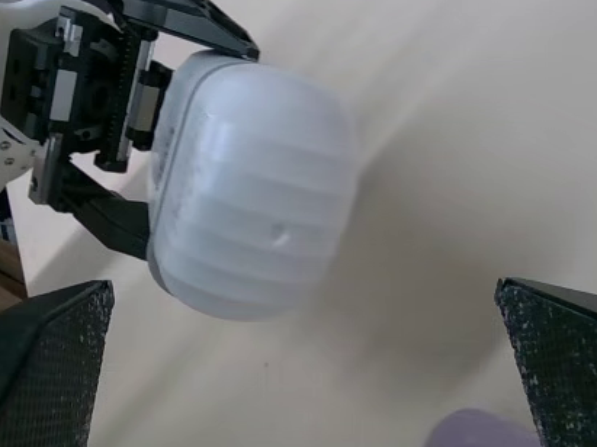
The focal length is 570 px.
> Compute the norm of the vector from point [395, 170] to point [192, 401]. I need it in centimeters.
15
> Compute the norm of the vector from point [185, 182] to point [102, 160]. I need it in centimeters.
11
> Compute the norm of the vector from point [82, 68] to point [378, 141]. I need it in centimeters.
15
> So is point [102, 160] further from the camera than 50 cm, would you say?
no
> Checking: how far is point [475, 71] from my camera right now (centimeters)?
28
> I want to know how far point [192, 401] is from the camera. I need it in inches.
11
